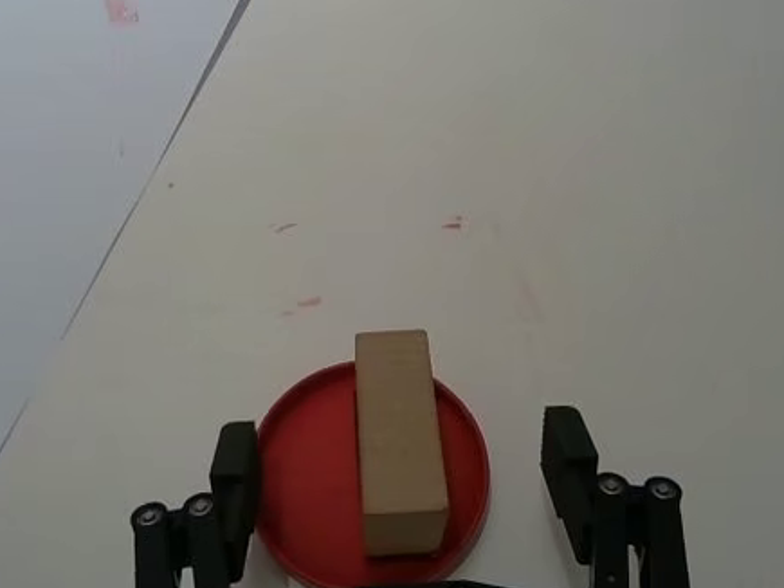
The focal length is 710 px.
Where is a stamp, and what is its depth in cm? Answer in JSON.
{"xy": [402, 426], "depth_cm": 16.3}
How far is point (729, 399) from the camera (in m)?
0.210
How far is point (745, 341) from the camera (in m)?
0.223
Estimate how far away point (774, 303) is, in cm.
23.1
